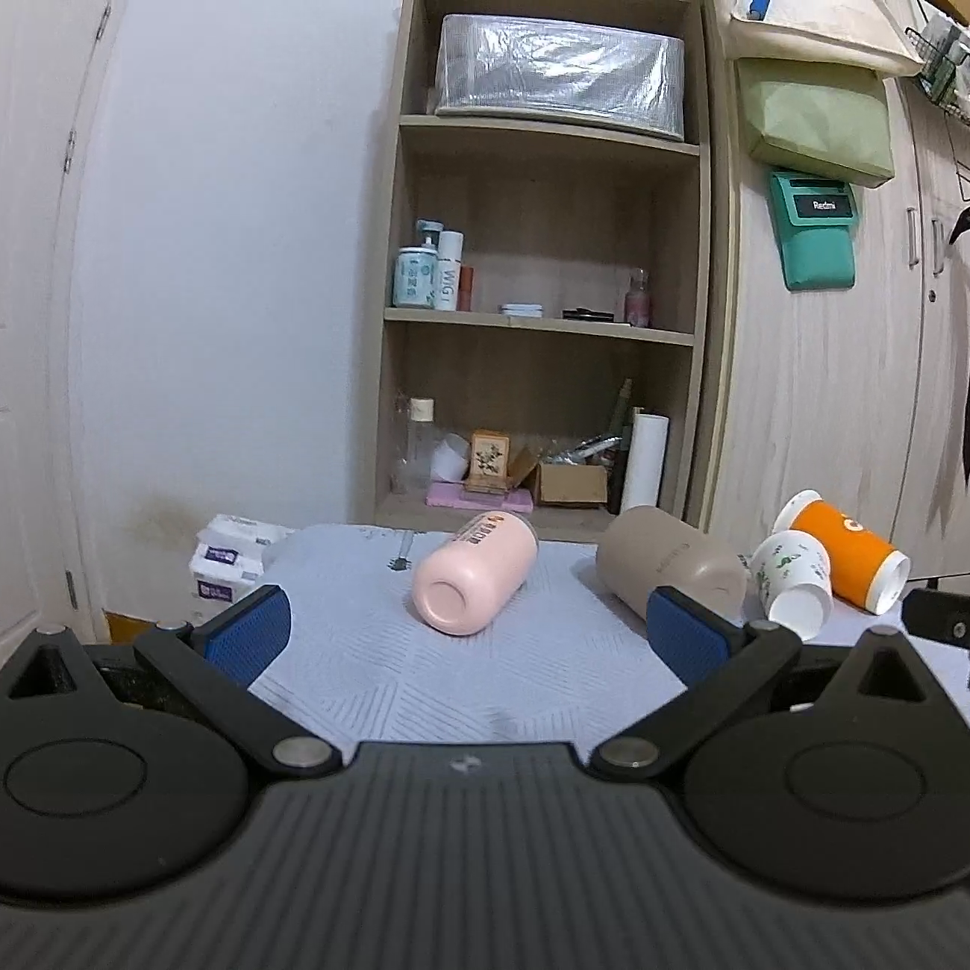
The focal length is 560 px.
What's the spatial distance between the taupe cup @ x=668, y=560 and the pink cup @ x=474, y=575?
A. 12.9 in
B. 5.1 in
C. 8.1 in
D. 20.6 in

B

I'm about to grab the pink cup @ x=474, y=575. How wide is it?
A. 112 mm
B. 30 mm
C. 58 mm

C

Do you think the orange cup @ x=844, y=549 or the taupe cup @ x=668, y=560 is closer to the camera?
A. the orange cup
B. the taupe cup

B

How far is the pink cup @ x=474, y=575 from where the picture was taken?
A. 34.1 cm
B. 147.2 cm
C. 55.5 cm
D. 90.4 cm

A

